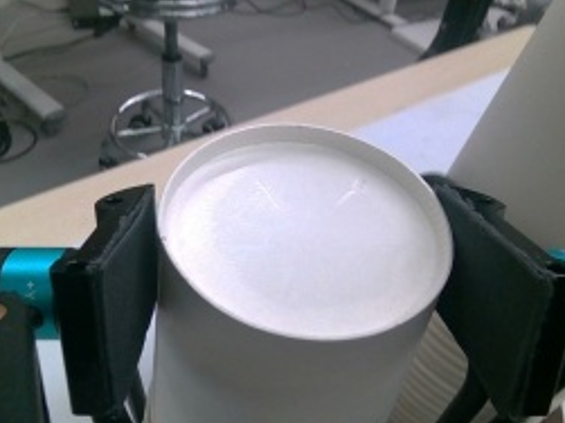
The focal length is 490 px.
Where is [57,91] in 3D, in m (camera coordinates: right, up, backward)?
(-0.740, 0.396, -1.558)

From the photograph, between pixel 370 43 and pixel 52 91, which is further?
pixel 370 43

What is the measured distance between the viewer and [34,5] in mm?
1985

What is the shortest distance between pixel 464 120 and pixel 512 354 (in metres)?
0.390

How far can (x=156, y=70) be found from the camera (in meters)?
1.716

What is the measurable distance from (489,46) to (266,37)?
5.011ft

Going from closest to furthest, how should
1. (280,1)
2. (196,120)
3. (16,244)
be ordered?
(16,244)
(196,120)
(280,1)

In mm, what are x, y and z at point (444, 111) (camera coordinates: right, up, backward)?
(142, 88, -441)

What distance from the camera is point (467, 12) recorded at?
51.87 inches

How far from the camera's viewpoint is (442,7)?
237.6cm

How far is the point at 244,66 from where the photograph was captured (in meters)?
1.795

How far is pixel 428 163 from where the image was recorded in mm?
381

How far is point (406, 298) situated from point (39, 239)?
27.5 centimetres

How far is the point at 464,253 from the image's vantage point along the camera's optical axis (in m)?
0.094

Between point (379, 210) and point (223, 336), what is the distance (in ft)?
0.137

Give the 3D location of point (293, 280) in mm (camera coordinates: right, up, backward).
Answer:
(2, -12, -87)

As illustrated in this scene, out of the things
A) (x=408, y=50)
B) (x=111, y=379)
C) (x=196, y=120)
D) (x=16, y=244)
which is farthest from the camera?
(x=408, y=50)

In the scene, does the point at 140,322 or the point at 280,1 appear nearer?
the point at 140,322

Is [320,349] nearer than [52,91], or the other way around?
[320,349]

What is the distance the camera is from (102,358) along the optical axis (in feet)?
0.242

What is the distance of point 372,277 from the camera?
8.9 centimetres

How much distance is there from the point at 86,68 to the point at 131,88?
0.693 feet

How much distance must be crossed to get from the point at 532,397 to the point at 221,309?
5.0 cm
